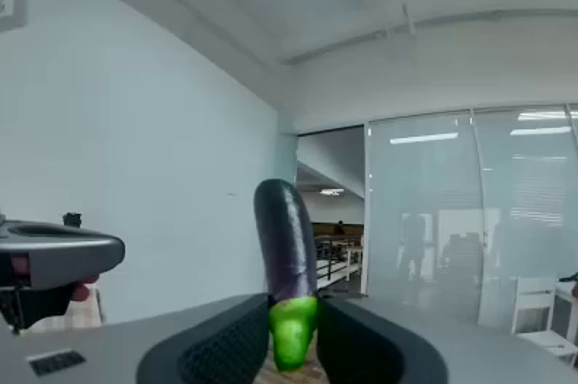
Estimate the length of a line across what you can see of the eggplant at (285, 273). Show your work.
Physical size: about 2.7 cm
Endpoints: (267, 276), (315, 270)
Apparent size = sqrt((315 - 267)^2 + (276 - 270)^2) = 48 px
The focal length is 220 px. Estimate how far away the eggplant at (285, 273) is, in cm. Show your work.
Depth = focal length * physical size / apparent size = 220 * 2.7 / 48 = 12.4 cm
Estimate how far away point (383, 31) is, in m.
2.271
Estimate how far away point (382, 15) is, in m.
2.052
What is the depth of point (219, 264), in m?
1.805
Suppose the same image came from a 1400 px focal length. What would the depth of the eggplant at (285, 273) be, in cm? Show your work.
Depth = focal length * physical size / apparent size = 1400 * 2.7 / 48 = 78.8 cm
